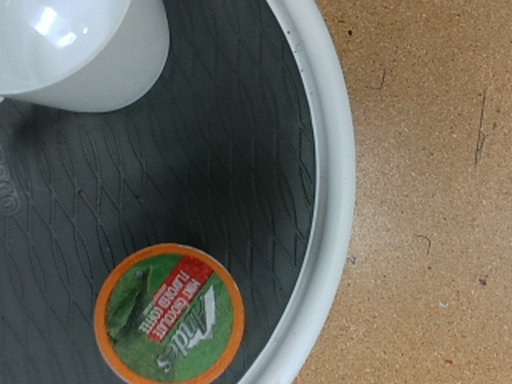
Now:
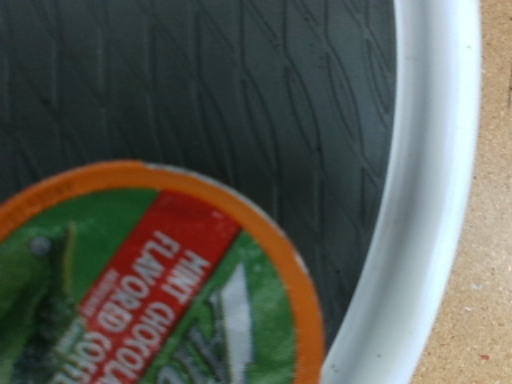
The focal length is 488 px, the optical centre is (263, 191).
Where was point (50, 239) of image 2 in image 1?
[142, 271]
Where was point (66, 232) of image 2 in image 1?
[148, 269]
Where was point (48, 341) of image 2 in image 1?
[140, 309]
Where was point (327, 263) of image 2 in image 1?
[275, 283]
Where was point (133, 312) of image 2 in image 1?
[171, 300]
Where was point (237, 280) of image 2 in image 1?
[210, 291]
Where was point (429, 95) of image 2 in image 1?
[329, 199]
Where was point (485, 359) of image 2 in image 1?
[449, 363]
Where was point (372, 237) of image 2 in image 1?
[299, 271]
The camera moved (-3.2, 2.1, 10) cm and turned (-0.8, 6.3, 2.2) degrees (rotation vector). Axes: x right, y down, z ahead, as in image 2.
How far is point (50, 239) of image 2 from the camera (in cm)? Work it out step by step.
Same point in image 1: (142, 271)
Lens distortion: small
Corrected for the turn = (142, 271) rotated by (0.8, -6.3, -2.2) degrees = (87, 272)
Parallax in x = 87 - 50 = 37 px
Pixels from centre = 87 - 263 = -176 px
Depth = (focal length × move right - pixels from centre × move ahead) / parallax = (488 × (-3.2) - (-176) × 10) / 37 = (-1561.6 - (-1760)) / 37 = 198.4 / 37 = 5.4 cm
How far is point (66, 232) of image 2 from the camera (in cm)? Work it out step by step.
Same point in image 1: (148, 269)
Lens distortion: small
Corrected for the turn = (148, 269) rotated by (0.8, -6.3, -2.2) degrees = (93, 270)
Parallax in y = 270 - 232 = 38 px
Pixels from centre = 270 - 191 = 79 px
Depth = (focal length × move down - pixels from centre × move ahead) / parallax = (488 × 2.1 - 79 × 10) / 38 = (1024.8 - 790) / 38 = 234.8 / 38 = 6.2 cm
